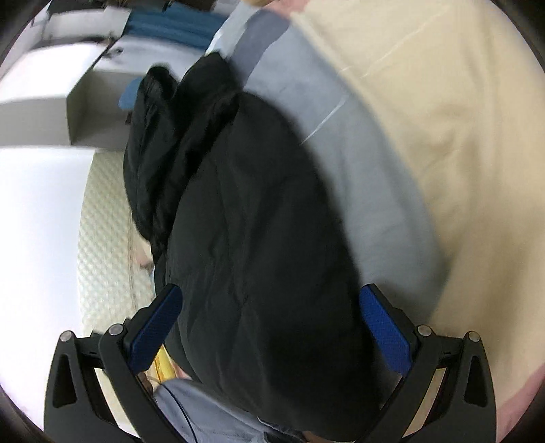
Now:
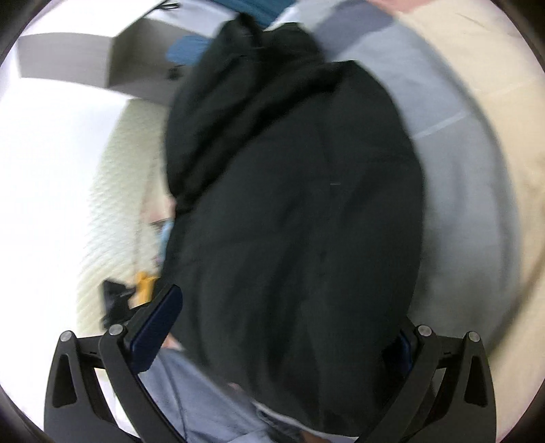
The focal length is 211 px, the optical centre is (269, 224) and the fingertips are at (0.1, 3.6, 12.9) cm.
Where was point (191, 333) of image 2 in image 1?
[181, 356]
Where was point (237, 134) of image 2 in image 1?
[177, 176]
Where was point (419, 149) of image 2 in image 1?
[311, 151]
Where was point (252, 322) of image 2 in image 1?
[205, 336]
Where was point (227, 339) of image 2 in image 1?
[196, 355]
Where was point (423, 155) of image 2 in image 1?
[314, 155]
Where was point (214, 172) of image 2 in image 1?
[172, 213]
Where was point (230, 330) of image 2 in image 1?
[195, 347]
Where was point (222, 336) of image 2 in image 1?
[193, 352]
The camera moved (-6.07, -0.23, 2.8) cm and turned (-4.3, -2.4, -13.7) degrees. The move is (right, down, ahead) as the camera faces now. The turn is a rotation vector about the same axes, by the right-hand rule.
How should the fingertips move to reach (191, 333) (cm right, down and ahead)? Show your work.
In image 1: (181, 356)
Lens distortion: too large to triangulate
Depth ≈ 27.0 cm
Right of the camera ≈ -11.6 cm
Down from the camera ≈ 16.2 cm
From the fingertips = (right, down, depth) − fingertips = (-11.6, 16.2, 27.0) − (0.1, 3.6, 12.9) = (-11.7, 12.6, 14.1) cm
Between the fingers? no
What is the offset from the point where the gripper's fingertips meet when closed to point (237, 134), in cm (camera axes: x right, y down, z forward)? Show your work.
In image 1: (177, 176)
Lens distortion: too large to triangulate
Depth ≈ 25.8 cm
Right of the camera ≈ -4.3 cm
Down from the camera ≈ -12.0 cm
From the fingertips = (right, down, depth) − fingertips = (-4.3, -12.0, 25.8) − (0.1, 3.6, 12.9) = (-4.4, -15.6, 12.9) cm
Between the fingers? no
